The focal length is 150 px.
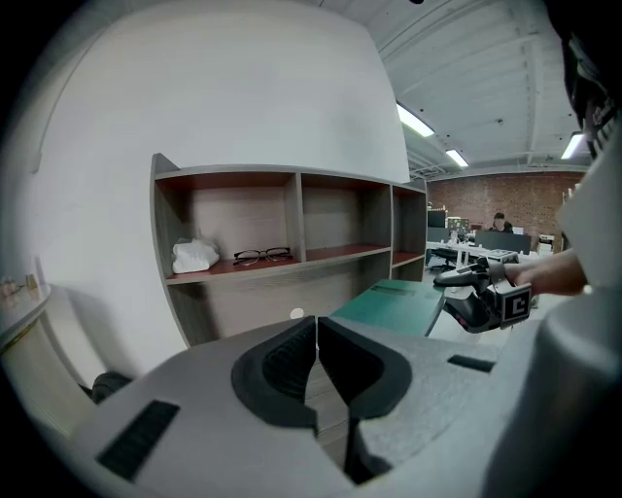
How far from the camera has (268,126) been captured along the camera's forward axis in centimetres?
36.7

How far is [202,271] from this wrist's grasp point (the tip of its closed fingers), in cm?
29.9

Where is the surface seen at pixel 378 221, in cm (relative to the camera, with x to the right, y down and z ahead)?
(22.8, -9.1, 48.4)

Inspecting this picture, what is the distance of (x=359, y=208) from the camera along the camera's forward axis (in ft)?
1.762

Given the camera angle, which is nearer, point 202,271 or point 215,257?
point 202,271

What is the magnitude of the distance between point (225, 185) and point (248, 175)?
0.092 m

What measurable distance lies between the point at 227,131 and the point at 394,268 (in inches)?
33.82

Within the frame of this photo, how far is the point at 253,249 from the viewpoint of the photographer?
403 millimetres

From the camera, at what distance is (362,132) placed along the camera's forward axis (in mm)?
500

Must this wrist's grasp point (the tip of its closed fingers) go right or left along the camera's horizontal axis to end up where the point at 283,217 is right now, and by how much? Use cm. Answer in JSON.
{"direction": "left", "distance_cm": 9.7}

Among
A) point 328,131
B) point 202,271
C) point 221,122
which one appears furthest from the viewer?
point 328,131

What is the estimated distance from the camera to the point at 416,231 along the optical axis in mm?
577

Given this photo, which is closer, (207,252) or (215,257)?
(207,252)

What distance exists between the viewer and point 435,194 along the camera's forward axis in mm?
4175

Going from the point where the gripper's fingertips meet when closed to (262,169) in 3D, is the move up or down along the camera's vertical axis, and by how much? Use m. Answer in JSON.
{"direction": "up", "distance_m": 0.213}

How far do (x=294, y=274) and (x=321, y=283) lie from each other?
0.351 feet

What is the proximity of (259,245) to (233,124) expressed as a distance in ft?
1.226

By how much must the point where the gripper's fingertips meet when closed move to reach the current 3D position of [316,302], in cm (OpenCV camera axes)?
(0.4, 15.1, 40.9)

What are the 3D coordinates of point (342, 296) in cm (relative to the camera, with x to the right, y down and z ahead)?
(11.7, 19.5, 56.4)

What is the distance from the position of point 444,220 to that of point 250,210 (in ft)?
9.153

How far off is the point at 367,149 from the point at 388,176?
0.156 metres

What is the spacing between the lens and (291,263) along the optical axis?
330 millimetres

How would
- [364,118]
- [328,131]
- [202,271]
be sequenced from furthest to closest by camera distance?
[364,118] > [328,131] > [202,271]

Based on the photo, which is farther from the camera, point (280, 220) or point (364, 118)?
point (364, 118)

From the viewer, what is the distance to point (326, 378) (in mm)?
337

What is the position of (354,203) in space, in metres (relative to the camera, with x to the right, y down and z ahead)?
(0.153, -0.163, 0.525)

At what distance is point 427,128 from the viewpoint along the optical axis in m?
1.404
